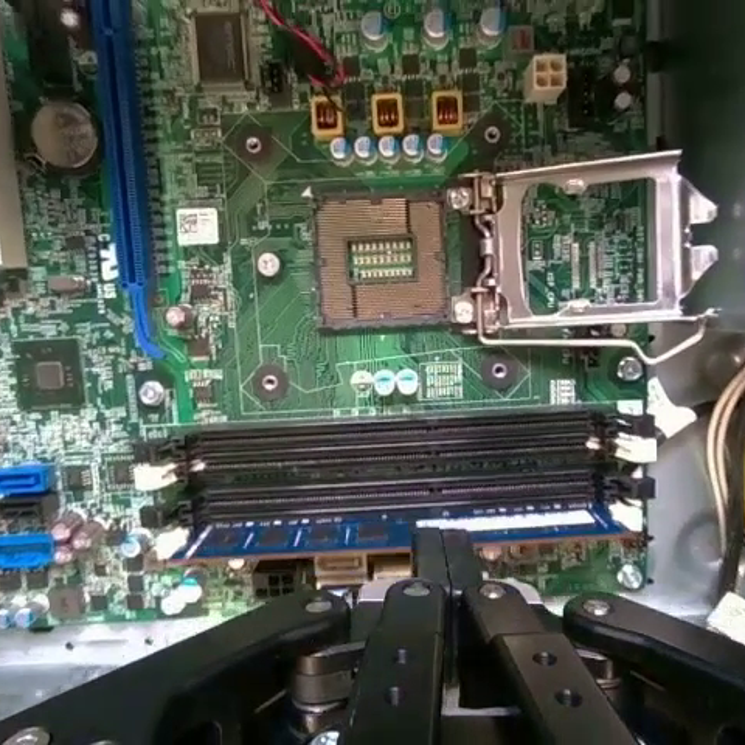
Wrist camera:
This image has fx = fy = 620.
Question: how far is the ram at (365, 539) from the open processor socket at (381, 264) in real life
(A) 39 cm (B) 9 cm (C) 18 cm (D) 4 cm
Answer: (B) 9 cm

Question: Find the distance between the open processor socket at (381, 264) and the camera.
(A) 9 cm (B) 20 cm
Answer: (B) 20 cm

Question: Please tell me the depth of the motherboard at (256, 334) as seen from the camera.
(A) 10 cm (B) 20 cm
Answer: (B) 20 cm

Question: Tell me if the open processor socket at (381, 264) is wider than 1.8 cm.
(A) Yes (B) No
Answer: (A) Yes

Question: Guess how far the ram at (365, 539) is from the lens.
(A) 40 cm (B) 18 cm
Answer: (B) 18 cm

